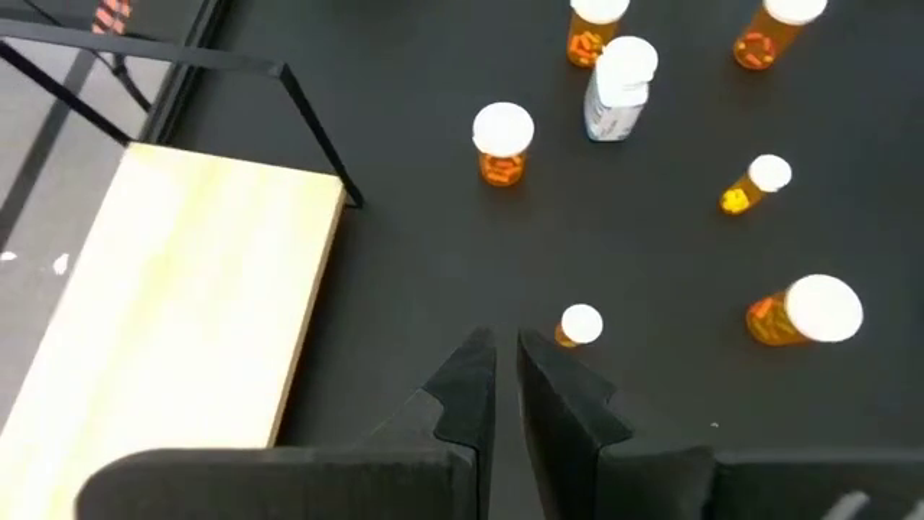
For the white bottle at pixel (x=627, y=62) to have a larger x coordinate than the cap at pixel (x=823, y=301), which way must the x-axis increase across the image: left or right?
Left.
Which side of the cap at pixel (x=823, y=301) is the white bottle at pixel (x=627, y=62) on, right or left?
Left.
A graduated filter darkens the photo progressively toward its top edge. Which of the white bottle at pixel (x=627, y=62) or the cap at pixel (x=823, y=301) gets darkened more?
The white bottle.
